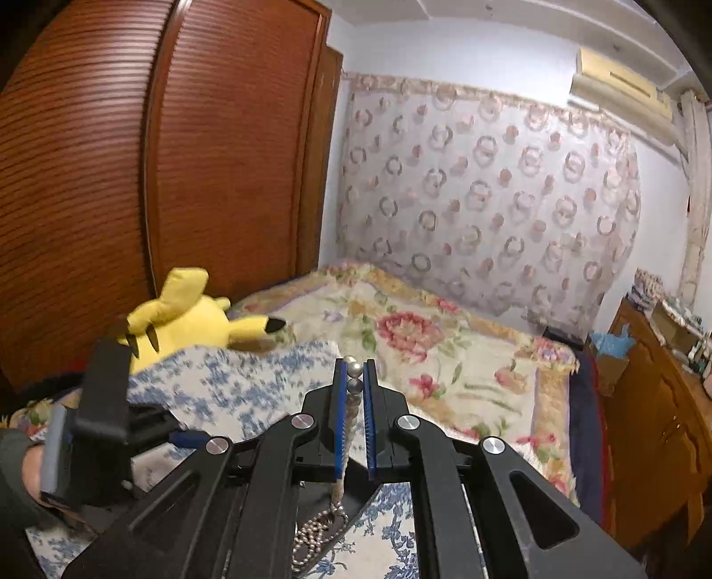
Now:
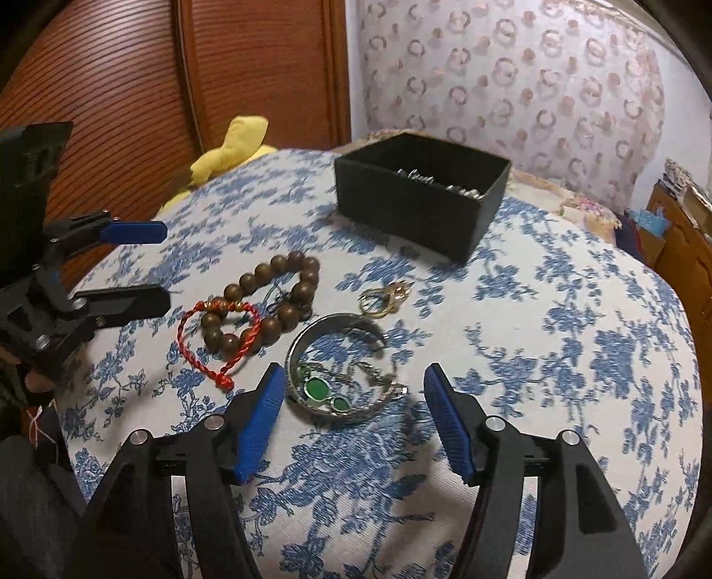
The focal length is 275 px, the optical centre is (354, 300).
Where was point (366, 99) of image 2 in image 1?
[338, 214]
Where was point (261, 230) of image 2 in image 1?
hidden
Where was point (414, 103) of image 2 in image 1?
[383, 226]
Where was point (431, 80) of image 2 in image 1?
[403, 202]
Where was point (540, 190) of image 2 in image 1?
[495, 340]
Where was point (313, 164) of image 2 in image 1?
[214, 395]
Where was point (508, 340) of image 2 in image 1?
out of view
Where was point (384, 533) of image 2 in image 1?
out of view
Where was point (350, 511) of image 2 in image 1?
out of view
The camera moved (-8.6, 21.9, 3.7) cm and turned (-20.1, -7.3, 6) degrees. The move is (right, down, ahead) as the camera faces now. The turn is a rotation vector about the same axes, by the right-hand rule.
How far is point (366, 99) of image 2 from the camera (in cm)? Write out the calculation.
In image 1: (338, 214)
Lens distortion: too large to triangulate
Depth ≈ 182.1 cm
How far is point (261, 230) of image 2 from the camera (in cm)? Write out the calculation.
In image 1: hidden, so can't triangulate
Depth ≈ 24.4 cm
